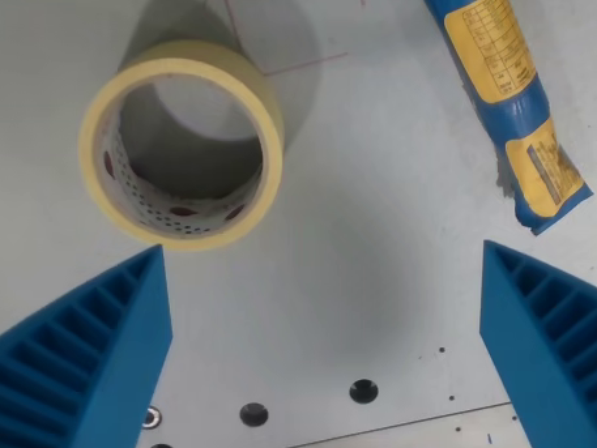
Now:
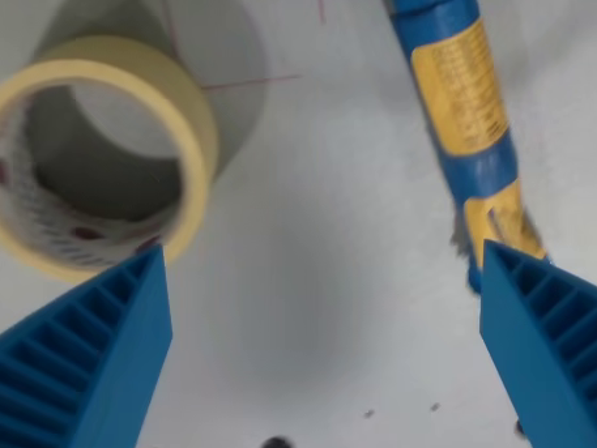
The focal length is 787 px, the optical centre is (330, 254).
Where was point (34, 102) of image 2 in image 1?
[126, 103]
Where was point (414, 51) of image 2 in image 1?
[446, 17]
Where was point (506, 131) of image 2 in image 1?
[535, 75]
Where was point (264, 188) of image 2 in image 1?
[327, 156]
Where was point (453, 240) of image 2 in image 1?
[499, 182]
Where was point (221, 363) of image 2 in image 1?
[305, 318]
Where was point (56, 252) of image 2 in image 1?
[161, 227]
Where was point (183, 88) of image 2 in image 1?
[251, 75]
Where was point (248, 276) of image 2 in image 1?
[321, 236]
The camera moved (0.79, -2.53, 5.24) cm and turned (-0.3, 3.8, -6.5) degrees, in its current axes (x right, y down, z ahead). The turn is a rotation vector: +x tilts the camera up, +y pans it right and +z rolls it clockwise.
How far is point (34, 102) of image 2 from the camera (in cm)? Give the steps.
In image 1: (126, 103)
Lens distortion: small
Without the rotation = (126, 103) rotated by (0.3, -3.8, 6.5) degrees = (88, 70)
Disparity in x = 88 - 34 = 54 px
Pixels from centre = 88 - 330 = -242 px
Depth = (focal length · move right - pixels from centre · move ahead) / disparity = (787 · 0.79 - (-242) · 5.24) / 54 = (621.73 - (-1268.08)) / 54 = 1889.81 / 54 = 35.0 cm
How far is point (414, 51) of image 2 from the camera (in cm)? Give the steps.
In image 1: (446, 17)
Lens distortion: small
Without the rotation = (446, 17) rotated by (0.3, -3.8, 6.5) degrees = (419, 26)
Disparity in y = 26 - 51 = -25 px
Pixels from centre = 26 - 254 = -228 px
Depth = (focal length · move down - pixels from centre · move ahead) / disparity = (787 · (-2.53) - (-228) · 5.24) / (-25) = (-1991.11 - (-1194.72)) / (-25) = -796.39 / (-25) = 31.9 cm
